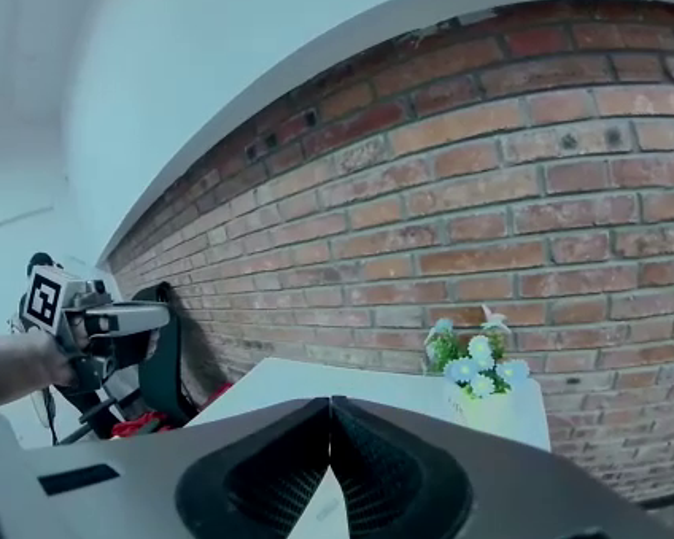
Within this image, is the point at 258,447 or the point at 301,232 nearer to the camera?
the point at 258,447

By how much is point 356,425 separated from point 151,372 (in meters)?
1.438

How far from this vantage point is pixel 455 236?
1.384 ft

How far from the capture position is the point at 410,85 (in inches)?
14.55

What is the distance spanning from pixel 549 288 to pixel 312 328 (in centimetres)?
57.1

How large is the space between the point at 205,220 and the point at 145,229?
24.42 inches

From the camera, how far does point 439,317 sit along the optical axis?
0.483 metres

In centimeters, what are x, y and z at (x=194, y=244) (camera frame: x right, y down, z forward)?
(-54.5, -10.2, 84.4)

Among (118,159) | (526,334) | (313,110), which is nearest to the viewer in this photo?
(526,334)

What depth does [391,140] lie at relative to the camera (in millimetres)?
422

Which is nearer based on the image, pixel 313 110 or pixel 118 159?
pixel 313 110

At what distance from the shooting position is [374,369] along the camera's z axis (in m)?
0.610

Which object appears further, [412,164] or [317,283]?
[317,283]

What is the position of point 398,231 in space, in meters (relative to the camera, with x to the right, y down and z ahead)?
(0.122, -0.076, 0.471)

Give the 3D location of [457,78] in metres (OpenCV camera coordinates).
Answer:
(0.205, -0.327, 0.331)

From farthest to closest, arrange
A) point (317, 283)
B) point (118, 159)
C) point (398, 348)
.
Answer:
1. point (118, 159)
2. point (317, 283)
3. point (398, 348)

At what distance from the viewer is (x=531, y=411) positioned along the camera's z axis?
13.37 inches

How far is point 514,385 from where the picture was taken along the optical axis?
1.356 feet

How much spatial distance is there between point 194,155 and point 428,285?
0.683m

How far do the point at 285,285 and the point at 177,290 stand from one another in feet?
2.476

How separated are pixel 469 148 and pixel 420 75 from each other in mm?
158

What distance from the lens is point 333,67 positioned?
0.417 metres

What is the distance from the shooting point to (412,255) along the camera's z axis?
47.4 cm
